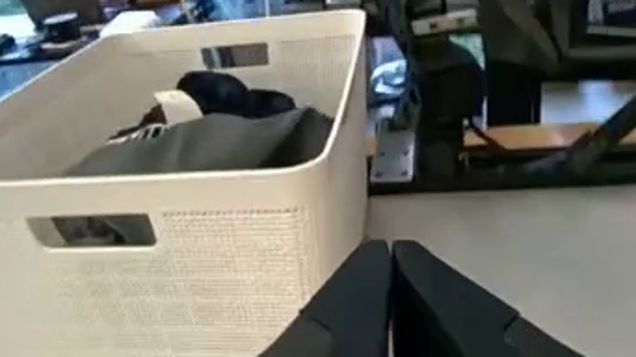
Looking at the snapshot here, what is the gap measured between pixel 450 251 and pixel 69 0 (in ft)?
6.536

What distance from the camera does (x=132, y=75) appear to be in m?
0.691

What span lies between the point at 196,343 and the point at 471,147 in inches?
18.65

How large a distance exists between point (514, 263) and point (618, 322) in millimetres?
111

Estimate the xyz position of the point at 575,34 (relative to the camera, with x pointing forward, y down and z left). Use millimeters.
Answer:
(418, -101, -180)

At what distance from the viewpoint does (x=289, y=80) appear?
2.219 ft

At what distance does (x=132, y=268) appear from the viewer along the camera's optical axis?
38.3cm

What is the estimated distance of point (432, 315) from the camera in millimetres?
75

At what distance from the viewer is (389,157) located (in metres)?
0.766

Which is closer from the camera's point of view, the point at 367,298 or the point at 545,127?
the point at 367,298

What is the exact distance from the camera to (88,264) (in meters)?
0.386

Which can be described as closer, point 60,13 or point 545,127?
point 545,127

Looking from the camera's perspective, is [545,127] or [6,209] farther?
[545,127]

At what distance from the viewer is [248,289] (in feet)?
1.251

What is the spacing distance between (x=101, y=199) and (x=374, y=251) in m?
0.288

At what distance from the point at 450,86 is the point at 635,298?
0.895 feet

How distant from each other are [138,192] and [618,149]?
608mm

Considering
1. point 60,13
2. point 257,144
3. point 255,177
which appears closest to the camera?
point 255,177

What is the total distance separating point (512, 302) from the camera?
0.543m

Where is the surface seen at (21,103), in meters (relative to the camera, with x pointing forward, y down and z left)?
(0.515, -0.065, 0.256)

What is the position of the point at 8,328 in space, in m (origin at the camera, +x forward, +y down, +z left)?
(0.434, 0.108, 0.224)

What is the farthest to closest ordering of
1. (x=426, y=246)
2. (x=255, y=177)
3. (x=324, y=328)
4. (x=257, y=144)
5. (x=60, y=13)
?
1. (x=60, y=13)
2. (x=426, y=246)
3. (x=257, y=144)
4. (x=255, y=177)
5. (x=324, y=328)

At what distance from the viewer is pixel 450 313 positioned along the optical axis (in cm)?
7.5
